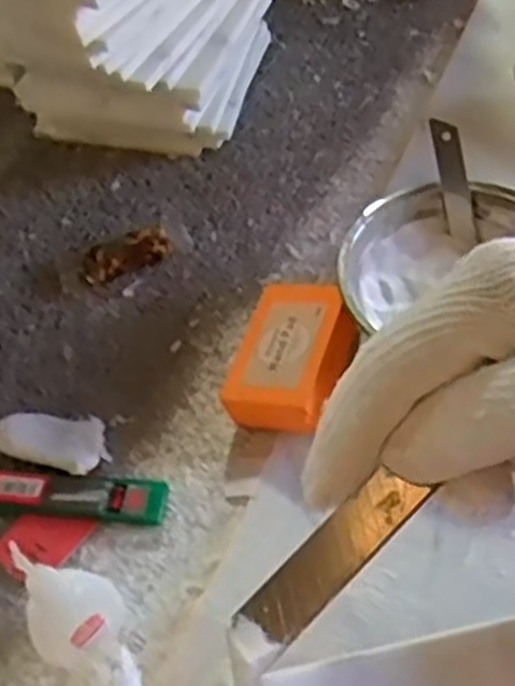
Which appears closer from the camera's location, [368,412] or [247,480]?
[368,412]

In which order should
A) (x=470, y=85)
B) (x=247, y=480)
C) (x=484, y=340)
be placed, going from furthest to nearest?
1. (x=470, y=85)
2. (x=247, y=480)
3. (x=484, y=340)

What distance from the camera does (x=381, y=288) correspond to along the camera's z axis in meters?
0.542

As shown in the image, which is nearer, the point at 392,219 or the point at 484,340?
the point at 484,340

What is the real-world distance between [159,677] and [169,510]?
0.094 metres

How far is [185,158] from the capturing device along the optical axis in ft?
2.308

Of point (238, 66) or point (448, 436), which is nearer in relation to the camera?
point (448, 436)

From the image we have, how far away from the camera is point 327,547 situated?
0.867 feet

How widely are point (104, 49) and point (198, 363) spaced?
9.18 inches

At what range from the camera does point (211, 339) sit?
0.587 m

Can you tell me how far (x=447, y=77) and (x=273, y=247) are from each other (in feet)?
0.769

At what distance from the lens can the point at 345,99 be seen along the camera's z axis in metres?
0.718

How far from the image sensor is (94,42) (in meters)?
0.589

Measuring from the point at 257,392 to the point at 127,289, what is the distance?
16.1cm

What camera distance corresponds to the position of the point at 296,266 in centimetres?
61.3

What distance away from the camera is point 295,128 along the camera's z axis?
27.76 inches

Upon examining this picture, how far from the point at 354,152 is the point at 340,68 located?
0.374 ft

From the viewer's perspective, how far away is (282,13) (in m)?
0.811

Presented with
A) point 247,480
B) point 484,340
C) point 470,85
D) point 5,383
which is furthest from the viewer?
point 470,85

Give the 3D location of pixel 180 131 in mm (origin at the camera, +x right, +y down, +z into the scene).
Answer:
(-62, -170, 677)

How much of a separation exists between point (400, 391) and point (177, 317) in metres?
0.368

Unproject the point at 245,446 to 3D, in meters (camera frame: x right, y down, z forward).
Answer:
(-0.007, 0.063, 0.530)

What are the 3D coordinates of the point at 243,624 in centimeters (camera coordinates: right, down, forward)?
(-0.4, 8.2, 26.0)
